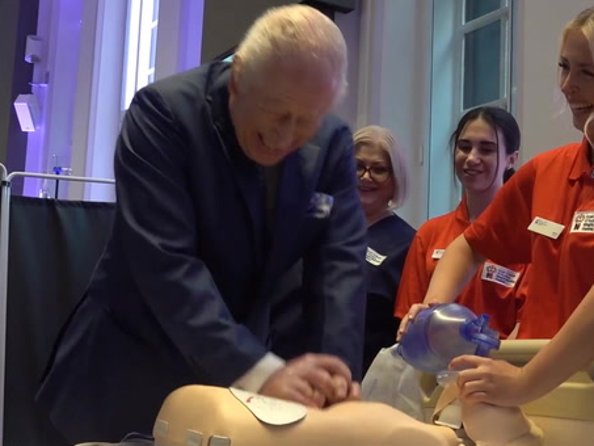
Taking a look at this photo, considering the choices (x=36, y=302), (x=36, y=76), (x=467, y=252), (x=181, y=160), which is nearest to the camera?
(x=181, y=160)

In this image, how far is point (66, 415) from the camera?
1.58 metres

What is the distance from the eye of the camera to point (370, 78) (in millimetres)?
3839

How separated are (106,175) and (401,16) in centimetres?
372

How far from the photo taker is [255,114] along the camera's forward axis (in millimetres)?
1490

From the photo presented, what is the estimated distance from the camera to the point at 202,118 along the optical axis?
1563mm

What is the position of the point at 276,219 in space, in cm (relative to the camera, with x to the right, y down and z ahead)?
(-4, -1, 158)

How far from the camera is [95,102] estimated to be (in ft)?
23.6

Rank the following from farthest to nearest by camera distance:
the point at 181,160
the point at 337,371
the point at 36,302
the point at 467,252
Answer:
the point at 36,302
the point at 467,252
the point at 181,160
the point at 337,371

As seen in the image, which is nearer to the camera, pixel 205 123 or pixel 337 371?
pixel 337 371

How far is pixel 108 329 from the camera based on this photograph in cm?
158

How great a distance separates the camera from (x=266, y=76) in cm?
145

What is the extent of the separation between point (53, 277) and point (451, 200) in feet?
5.29

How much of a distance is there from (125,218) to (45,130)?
7.50 metres

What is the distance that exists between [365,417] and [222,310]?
1.04 feet

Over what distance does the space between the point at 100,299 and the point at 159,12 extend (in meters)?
4.81

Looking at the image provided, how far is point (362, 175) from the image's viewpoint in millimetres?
2747

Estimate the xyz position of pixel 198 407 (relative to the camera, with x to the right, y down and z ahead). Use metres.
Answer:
(-0.13, 0.24, 1.18)

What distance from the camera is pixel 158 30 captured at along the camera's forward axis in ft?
19.8

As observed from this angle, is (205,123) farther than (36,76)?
No

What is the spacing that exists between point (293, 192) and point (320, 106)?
20cm

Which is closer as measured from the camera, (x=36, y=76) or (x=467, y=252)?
(x=467, y=252)

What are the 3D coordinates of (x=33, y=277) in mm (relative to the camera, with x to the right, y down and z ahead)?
(-952, 197, 3315)
